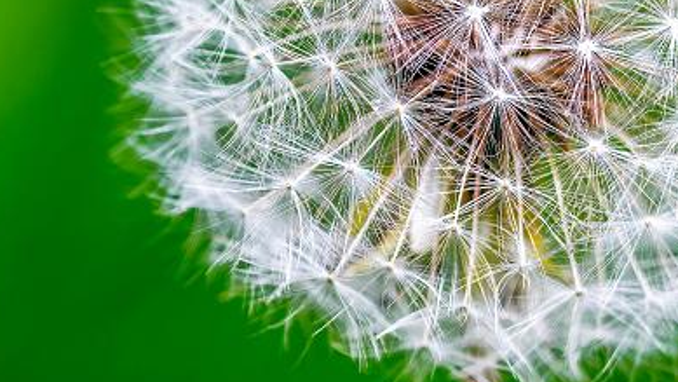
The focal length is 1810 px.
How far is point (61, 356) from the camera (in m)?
0.15
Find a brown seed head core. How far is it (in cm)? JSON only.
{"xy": [495, 68], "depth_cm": 10.9}
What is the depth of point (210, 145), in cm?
12.0
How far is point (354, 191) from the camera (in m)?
0.11
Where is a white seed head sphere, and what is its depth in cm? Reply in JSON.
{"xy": [488, 63], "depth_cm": 10.9}
